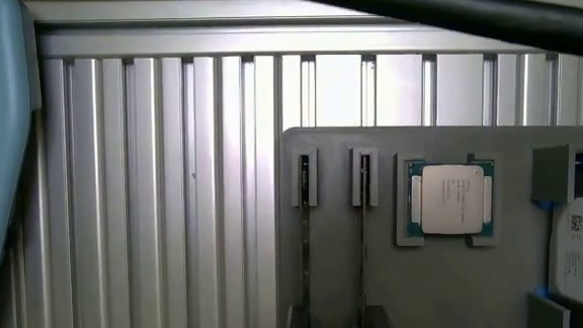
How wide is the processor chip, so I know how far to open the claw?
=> 3.8 centimeters
